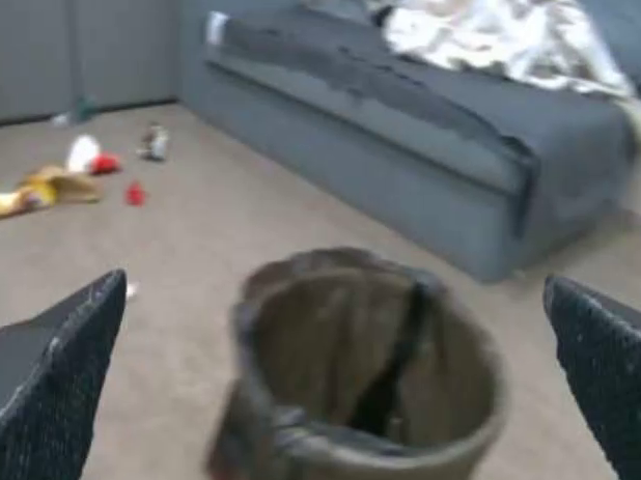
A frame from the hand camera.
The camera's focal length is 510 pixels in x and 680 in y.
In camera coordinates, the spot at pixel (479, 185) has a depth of 112 cm.
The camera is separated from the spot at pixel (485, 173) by 109 cm.
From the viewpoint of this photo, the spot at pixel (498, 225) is 110 cm away.
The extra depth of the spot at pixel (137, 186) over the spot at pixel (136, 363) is 54 cm.
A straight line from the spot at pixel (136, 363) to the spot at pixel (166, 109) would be 124 cm long.
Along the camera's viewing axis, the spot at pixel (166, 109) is 188 cm out.
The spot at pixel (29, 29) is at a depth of 153 cm.
